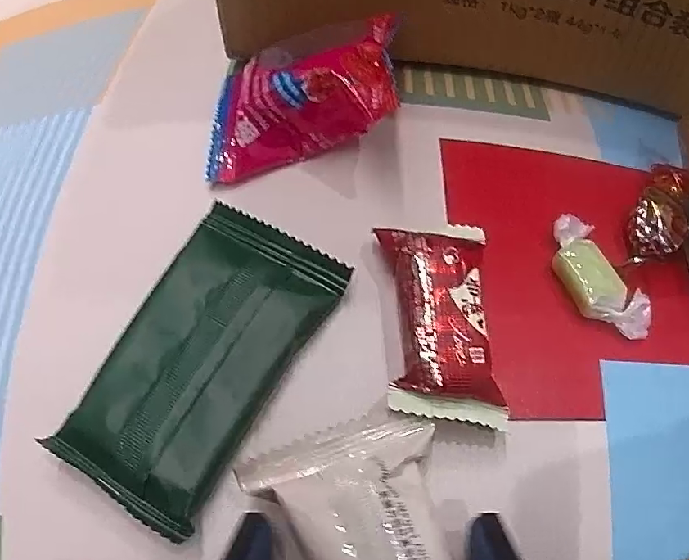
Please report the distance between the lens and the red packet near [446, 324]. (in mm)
Close to 126 millimeters.

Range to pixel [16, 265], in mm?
159 millimeters, roughly.

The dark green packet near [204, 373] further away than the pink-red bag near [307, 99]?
no

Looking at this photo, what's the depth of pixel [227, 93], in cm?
18.4 centimeters or so.

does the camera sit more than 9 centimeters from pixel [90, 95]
yes

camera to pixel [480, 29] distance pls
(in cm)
17.5 centimeters, roughly.

